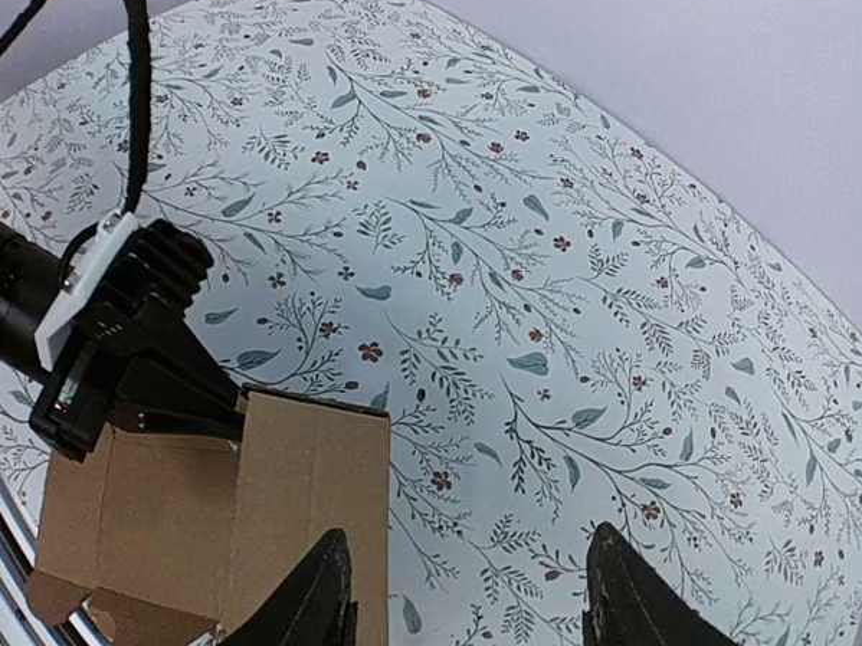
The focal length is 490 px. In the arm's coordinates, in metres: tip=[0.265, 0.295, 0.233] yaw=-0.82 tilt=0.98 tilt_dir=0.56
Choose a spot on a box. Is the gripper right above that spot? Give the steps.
Box: pixel (170, 531)
Going straight down, the gripper lands at: (373, 552)
Offset right in the image ≈ -0.122 m
Offset up in the image ≈ -0.001 m
Image right, in the arm's axes = (cos(yaw), sin(yaw)) = (cos(-0.82), sin(-0.82)) = (0.682, -0.731)
Image up, in the arm's axes = (-sin(yaw), cos(yaw)) = (0.731, 0.682)
Move = offset right × image right + offset up × image up = -0.122 × (0.682, -0.731) + (-0.001) × (0.731, 0.682) = (-0.084, 0.088) m
New position = tip + move = (0.265, 0.295) + (-0.084, 0.088) = (0.181, 0.383) m
Length of the move = √((-0.084)² + 0.088²) = 0.122 m
Lined up (within 0.02 m)? 0.122 ≥ 0.02, so no
